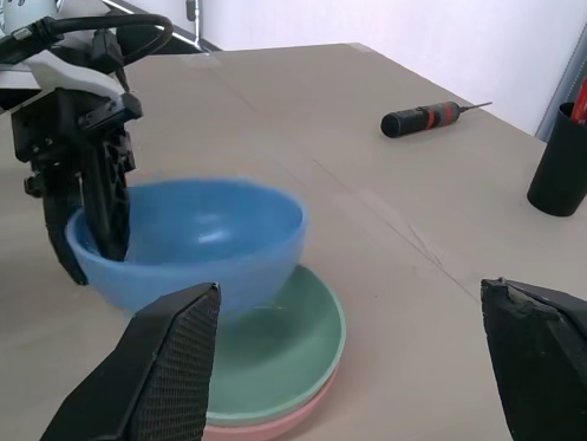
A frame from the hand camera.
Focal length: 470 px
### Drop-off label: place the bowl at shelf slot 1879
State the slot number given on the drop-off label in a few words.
Slot 1879

### Does the pink bowl @ (268, 433) lie beyond 100 millimetres of the camera?
Yes

### depth from camera for the surface at (59, 154)
289 millimetres

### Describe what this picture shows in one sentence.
A black robotic gripper holds a blue bowl above a green bowl stacked on a pink one, on a table with a screwdriver and a black cup nearby.

### Depth to the blue bowl @ (189, 247), please.
337 millimetres

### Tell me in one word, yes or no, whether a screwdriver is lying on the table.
Yes

### what's the real distance the surface at (299, 343) to the pink bowl @ (268, 433)
78 millimetres

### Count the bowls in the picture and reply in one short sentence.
There are three bowls.

